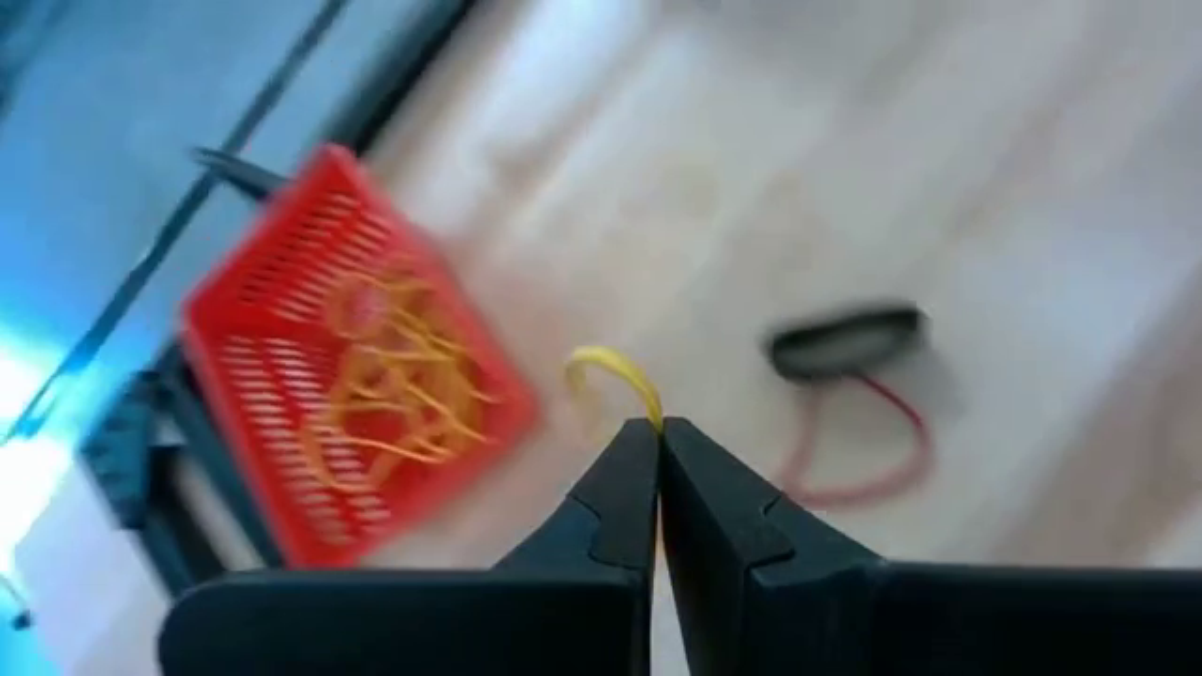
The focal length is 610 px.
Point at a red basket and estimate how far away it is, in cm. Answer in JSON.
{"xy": [265, 346], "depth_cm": 30.0}
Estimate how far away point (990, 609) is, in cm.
3.5
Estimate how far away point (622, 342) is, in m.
0.264
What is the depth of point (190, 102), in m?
1.531
